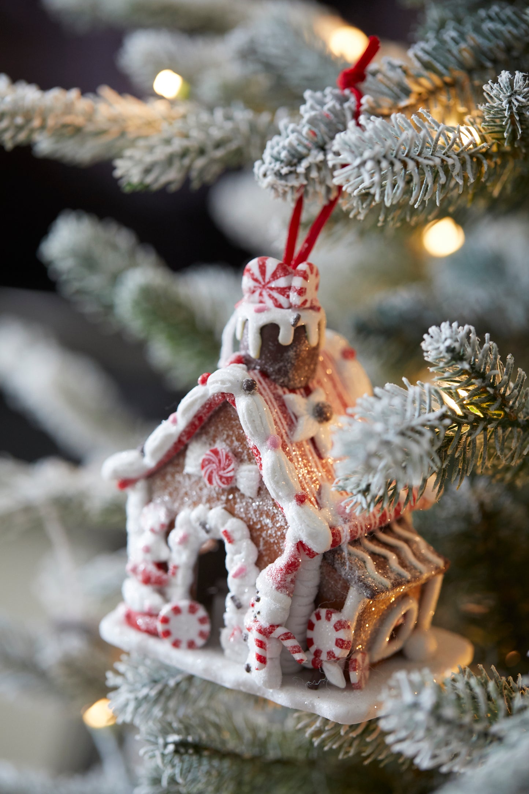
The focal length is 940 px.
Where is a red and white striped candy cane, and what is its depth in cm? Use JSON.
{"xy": [273, 634], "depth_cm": 20.6}
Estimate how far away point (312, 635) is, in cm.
21.1
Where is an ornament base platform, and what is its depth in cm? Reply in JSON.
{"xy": [293, 683], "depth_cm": 21.0}
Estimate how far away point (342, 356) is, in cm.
23.6
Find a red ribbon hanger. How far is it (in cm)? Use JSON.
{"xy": [327, 209], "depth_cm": 22.4}
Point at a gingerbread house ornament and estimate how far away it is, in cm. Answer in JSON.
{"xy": [273, 523], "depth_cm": 21.3}
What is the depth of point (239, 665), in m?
0.216
